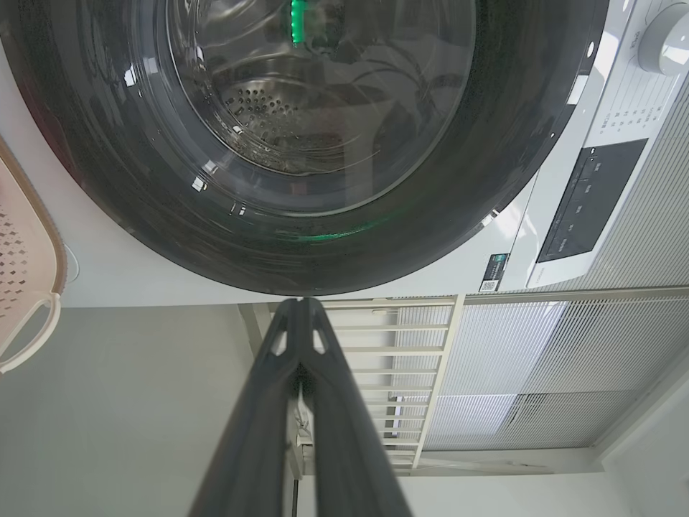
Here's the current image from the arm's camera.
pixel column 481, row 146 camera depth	359 mm
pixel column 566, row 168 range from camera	366 mm
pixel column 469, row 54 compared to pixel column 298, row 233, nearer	pixel column 469, row 54
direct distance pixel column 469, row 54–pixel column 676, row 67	170 mm
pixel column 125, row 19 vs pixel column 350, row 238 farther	pixel column 350, row 238
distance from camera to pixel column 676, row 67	318 mm
